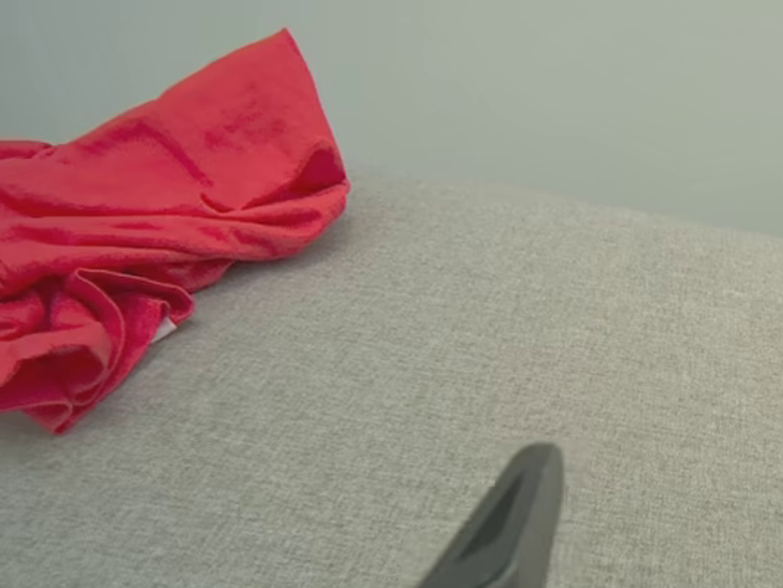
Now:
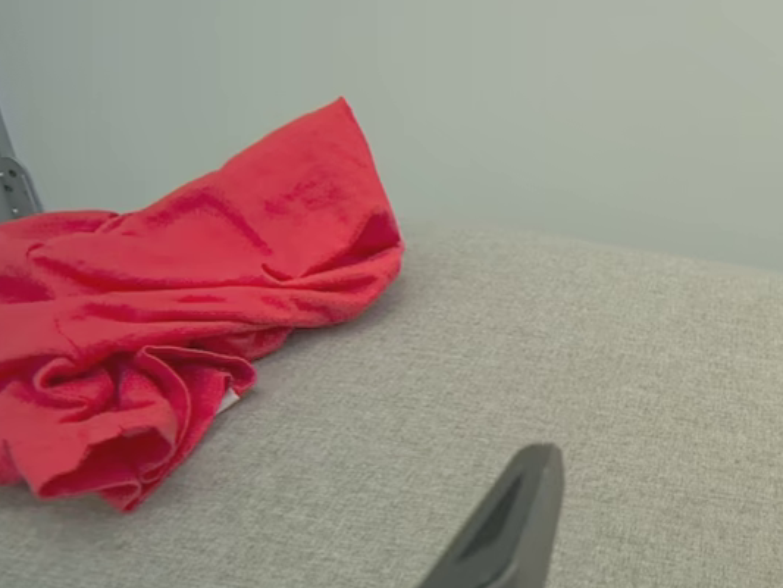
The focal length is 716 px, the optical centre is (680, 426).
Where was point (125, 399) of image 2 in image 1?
[56, 321]
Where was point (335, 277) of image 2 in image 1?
[277, 210]
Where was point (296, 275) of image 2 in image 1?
[236, 207]
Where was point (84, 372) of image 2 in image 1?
[14, 295]
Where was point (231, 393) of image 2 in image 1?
[167, 322]
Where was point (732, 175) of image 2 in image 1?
[691, 137]
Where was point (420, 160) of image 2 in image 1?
[373, 112]
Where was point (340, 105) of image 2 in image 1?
[283, 36]
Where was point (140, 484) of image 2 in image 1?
[71, 405]
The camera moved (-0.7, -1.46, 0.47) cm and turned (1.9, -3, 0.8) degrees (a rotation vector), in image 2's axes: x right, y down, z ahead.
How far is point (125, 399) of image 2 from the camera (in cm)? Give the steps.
Same point in image 1: (56, 321)
Lens distortion: too large to triangulate
Estimated depth ≈ 23.3 cm
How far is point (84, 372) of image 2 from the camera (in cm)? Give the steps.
Same point in image 1: (14, 295)
Lens distortion: too large to triangulate
Estimated depth ≈ 23.3 cm
